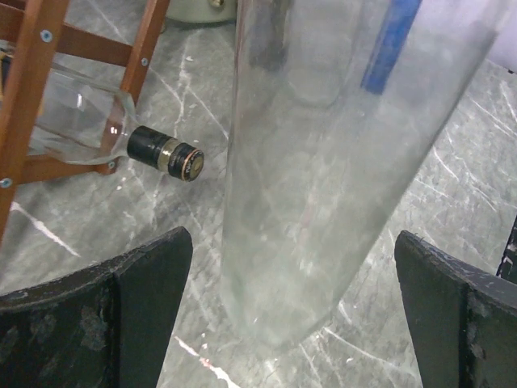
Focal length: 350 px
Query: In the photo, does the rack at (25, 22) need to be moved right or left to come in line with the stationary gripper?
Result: Right
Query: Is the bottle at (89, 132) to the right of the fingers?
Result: Nope
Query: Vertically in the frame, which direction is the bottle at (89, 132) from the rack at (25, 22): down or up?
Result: Down
